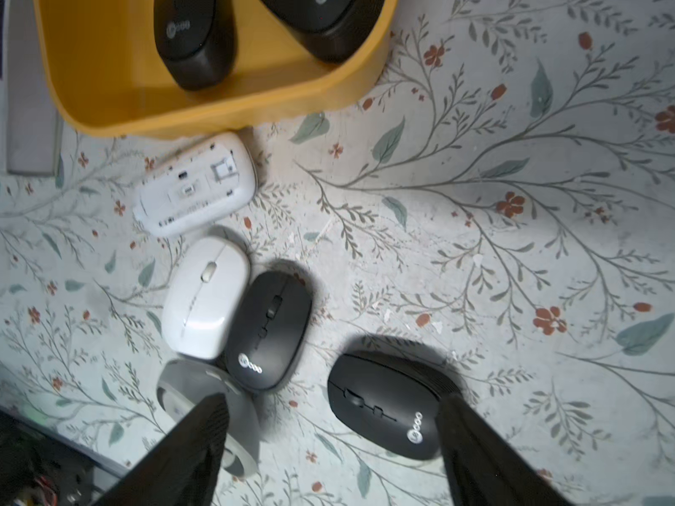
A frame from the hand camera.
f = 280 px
distance from camera to the surface at (x=418, y=99) (inches) ... 7.8
nearer to lens (the surface at (x=129, y=342) / the surface at (x=78, y=113)) ... surface at (x=78, y=113)
the surface at (x=396, y=360) distance to camera (inches) ... 8.2
camera range to the surface at (x=307, y=428) (inches) ... 9.8
measured depth of the surface at (x=624, y=362) (inches) ... 7.2
camera-to-surface at (x=575, y=321) distance (inches) ... 7.4
